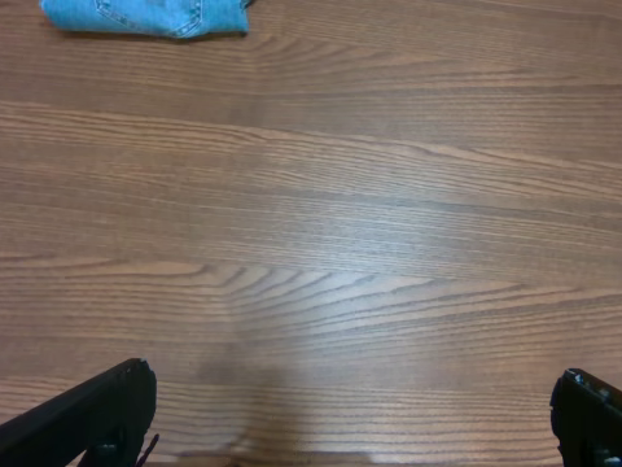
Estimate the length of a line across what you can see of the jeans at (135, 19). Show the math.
Actual size: about 20.7 cm
Opposite edges: (49, 19), (246, 19)
Size in the image = 246 - 49 = 197 px
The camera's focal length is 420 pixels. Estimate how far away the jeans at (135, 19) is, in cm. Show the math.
Depth = focal length * actual size / size in the image = 420 * 20.7 / 197 = 44.1 cm
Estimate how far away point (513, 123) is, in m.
0.53
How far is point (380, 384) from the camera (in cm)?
44.9
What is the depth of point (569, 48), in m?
0.57
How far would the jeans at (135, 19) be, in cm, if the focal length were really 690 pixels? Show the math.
Depth = focal length * actual size / size in the image = 690 * 20.7 / 197 = 72.5 cm
